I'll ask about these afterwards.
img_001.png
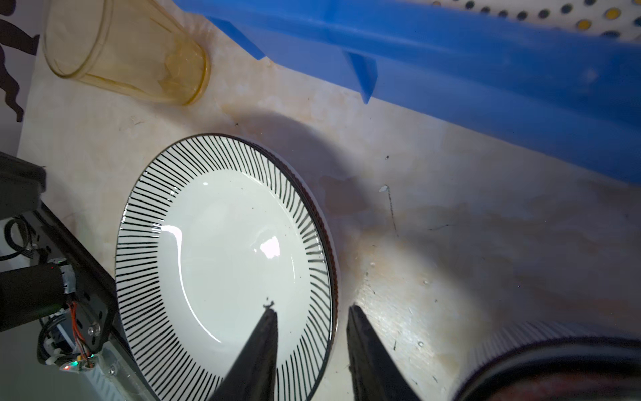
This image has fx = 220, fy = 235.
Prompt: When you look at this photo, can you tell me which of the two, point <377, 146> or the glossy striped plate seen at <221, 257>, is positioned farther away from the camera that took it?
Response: the glossy striped plate seen at <221, 257>

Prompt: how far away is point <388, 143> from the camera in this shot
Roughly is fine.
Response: 159 mm

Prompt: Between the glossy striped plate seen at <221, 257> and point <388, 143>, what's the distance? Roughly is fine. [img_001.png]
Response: 173 mm

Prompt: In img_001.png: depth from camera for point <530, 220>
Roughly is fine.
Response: 130 mm

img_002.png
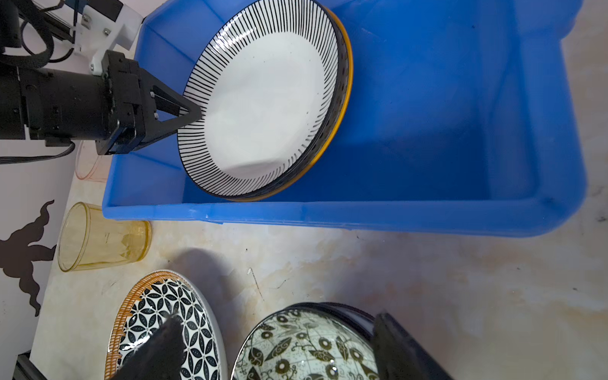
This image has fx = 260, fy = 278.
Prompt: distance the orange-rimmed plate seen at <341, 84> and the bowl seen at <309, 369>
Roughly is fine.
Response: 198 mm

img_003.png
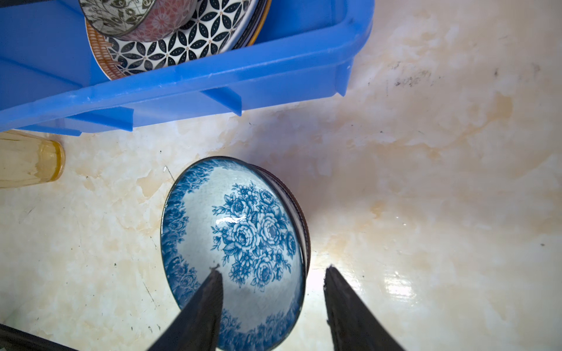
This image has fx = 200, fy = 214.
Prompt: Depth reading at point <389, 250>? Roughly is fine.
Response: 167 mm

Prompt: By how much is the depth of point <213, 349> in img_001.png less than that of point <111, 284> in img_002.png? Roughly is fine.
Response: 195 mm

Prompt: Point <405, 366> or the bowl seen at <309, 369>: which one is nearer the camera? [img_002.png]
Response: point <405, 366>

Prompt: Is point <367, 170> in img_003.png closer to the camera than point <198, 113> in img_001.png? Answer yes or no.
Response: yes

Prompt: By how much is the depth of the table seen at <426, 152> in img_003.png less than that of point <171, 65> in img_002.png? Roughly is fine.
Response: 172 mm

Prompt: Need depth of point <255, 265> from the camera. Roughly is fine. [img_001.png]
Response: 195 mm

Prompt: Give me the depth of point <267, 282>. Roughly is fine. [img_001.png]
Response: 190 mm

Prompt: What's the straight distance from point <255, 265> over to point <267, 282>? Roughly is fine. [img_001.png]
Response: 17 mm

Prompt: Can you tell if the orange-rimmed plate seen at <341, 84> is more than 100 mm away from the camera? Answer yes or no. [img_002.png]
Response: yes

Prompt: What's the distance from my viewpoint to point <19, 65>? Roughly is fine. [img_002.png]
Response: 176 mm

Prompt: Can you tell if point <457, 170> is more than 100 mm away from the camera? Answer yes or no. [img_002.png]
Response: yes

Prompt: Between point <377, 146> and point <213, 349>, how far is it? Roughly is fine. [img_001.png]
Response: 212 mm

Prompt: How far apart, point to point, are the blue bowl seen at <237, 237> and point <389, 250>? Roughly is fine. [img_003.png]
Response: 131 mm

